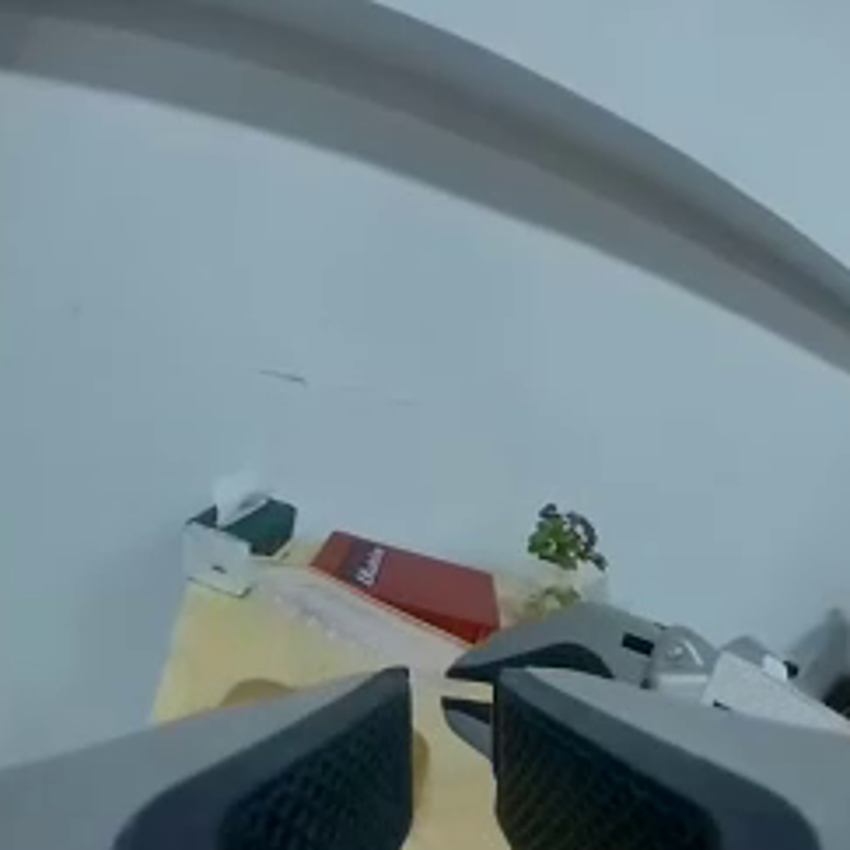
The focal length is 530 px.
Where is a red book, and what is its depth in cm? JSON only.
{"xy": [452, 596], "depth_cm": 66.7}
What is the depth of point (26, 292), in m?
0.606
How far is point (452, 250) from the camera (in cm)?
79.3
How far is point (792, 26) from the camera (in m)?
0.754
